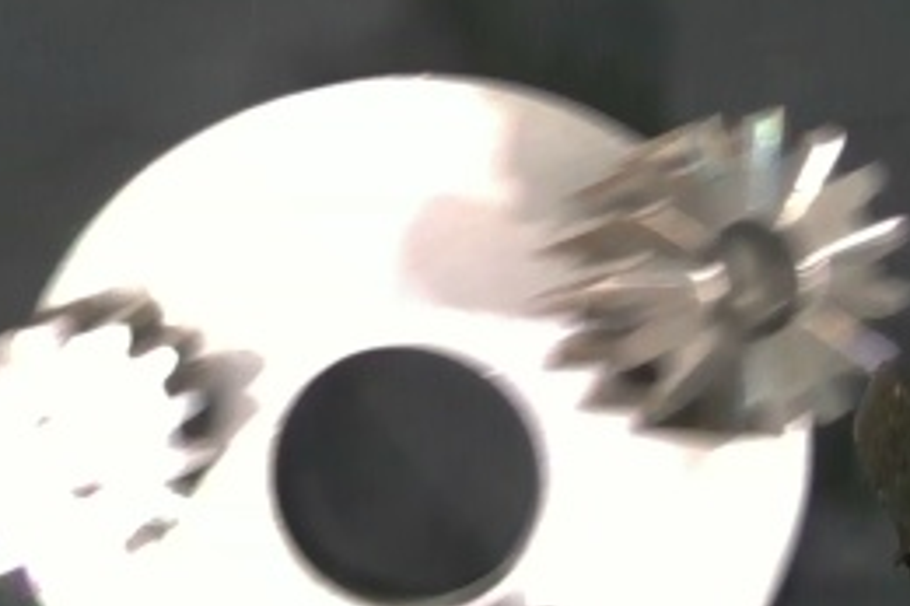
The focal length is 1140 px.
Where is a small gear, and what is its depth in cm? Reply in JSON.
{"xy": [729, 250], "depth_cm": 15.0}
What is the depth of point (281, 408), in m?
0.198
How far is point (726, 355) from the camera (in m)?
0.152
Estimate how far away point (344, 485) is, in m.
0.208
